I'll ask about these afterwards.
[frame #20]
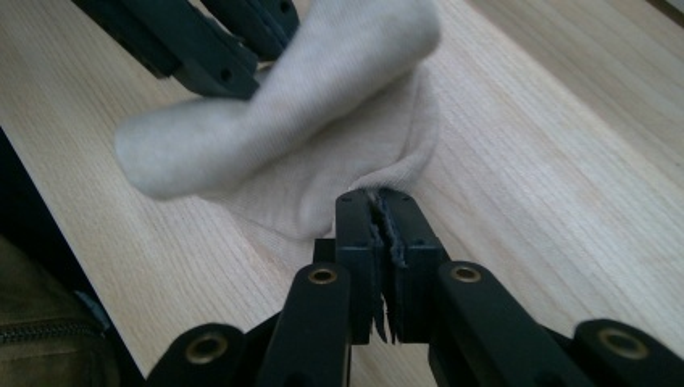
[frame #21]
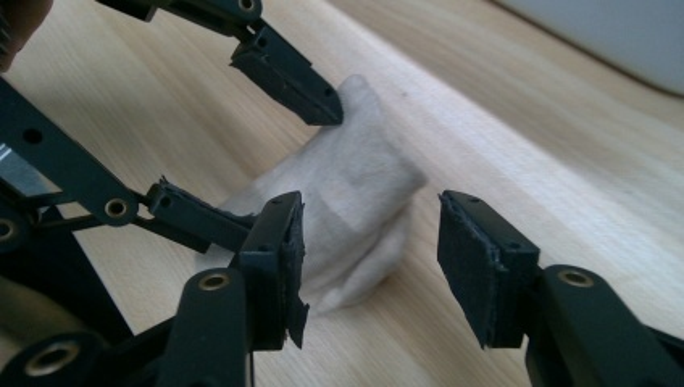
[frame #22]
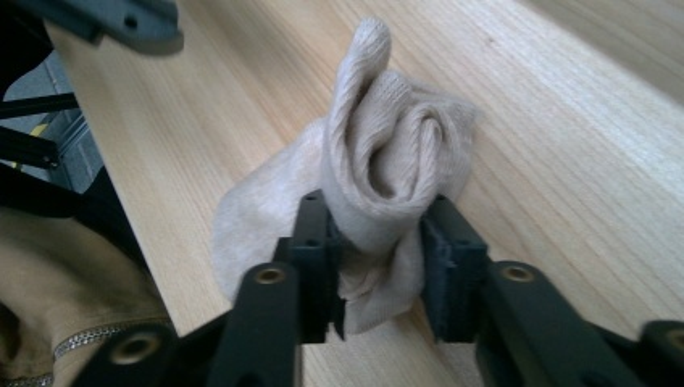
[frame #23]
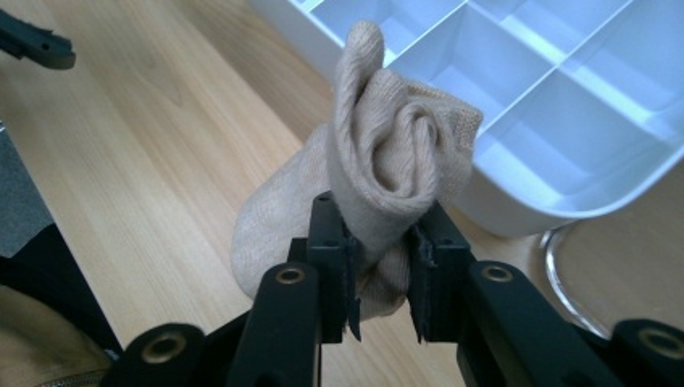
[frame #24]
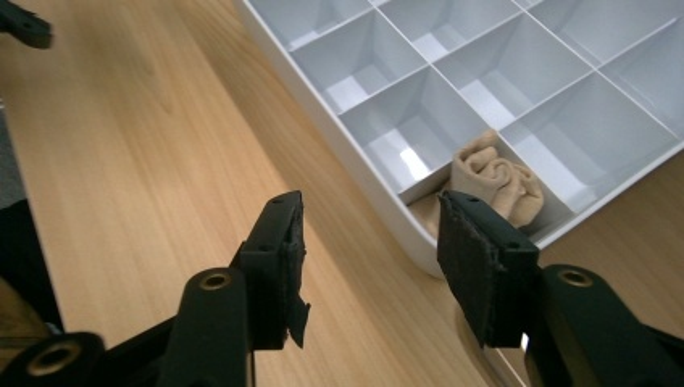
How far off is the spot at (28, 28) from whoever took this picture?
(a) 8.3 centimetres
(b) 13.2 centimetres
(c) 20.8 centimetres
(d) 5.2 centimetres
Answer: (c) 20.8 centimetres
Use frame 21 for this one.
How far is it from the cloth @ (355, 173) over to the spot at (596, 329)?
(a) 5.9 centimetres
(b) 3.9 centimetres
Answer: (a) 5.9 centimetres
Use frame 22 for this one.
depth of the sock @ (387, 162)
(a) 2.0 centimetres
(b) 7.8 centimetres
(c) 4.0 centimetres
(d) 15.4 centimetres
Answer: (b) 7.8 centimetres
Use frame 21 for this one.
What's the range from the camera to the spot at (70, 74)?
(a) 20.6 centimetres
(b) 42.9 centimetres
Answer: (a) 20.6 centimetres
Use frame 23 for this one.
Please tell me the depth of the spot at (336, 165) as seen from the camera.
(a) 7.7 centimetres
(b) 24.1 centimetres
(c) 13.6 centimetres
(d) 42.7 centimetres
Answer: (a) 7.7 centimetres
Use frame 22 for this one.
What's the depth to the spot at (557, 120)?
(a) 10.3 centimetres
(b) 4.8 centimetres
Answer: (a) 10.3 centimetres
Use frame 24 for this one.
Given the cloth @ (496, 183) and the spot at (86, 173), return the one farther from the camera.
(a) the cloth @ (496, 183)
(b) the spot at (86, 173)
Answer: (b) the spot at (86, 173)
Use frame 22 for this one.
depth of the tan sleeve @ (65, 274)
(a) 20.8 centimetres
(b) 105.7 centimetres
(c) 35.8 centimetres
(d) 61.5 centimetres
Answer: (a) 20.8 centimetres
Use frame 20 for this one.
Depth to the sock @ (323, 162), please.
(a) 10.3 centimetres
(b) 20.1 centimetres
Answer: (a) 10.3 centimetres
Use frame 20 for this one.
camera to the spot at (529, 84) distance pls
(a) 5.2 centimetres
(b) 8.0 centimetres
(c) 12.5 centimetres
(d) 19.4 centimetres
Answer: (c) 12.5 centimetres
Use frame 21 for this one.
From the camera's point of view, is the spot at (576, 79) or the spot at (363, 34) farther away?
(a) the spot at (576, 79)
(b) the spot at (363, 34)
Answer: (b) the spot at (363, 34)
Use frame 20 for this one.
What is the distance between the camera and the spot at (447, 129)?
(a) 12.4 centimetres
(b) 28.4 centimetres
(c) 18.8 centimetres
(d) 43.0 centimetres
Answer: (a) 12.4 centimetres
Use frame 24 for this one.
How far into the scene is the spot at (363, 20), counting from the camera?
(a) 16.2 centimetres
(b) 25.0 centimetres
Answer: (b) 25.0 centimetres
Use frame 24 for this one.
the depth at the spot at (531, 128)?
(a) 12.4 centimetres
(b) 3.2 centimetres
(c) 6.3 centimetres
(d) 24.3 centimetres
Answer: (d) 24.3 centimetres
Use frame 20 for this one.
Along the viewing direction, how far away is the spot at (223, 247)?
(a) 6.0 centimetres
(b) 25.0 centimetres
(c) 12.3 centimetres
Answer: (c) 12.3 centimetres
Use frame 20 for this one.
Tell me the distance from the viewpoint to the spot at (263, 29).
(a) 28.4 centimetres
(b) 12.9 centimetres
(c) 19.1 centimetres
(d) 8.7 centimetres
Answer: (d) 8.7 centimetres
